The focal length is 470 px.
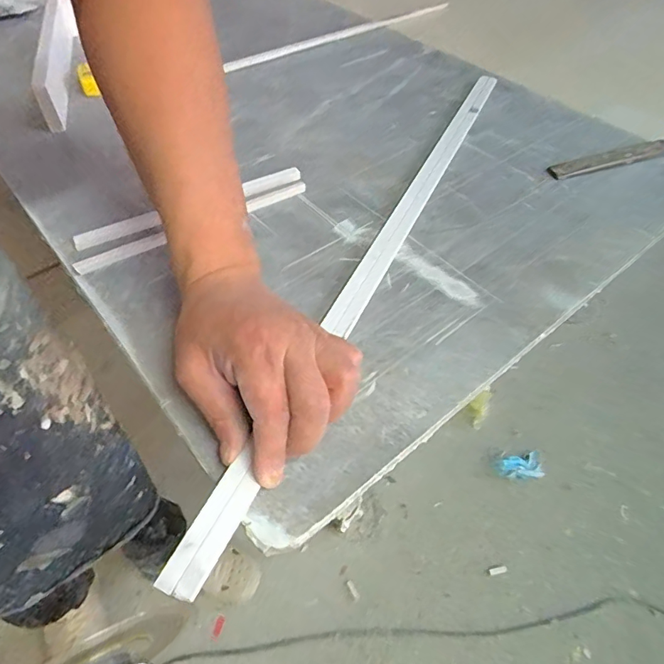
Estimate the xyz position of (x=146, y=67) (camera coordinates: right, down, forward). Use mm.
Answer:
(-112, -160, 287)

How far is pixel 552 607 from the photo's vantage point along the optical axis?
937 mm

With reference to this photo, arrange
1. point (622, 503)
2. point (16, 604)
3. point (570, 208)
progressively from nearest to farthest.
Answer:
point (570, 208), point (16, 604), point (622, 503)

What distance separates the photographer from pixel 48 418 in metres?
0.544

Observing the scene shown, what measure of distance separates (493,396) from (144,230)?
101.1 cm

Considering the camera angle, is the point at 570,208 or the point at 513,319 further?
the point at 570,208

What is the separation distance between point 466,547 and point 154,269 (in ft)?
2.956

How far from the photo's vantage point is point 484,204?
1.532 ft

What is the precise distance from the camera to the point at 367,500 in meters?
1.070

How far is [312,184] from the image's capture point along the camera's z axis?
471 mm

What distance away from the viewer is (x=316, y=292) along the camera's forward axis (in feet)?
1.255

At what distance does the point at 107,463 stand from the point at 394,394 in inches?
19.64

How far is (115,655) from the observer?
0.222m

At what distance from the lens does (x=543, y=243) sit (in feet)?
1.430

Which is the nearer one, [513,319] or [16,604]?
[513,319]

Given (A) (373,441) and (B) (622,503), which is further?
(B) (622,503)

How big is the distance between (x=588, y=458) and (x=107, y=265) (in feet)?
3.745

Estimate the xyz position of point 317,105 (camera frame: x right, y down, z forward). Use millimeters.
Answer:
(-18, -277, 580)

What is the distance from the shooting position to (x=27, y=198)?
1.483 feet

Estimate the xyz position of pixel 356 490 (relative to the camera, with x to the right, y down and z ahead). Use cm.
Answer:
(1.5, 9.5, 28.4)

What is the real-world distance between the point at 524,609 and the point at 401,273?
2.832 ft

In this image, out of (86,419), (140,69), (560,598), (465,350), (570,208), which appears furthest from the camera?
(560,598)

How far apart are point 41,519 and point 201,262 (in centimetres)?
50.0
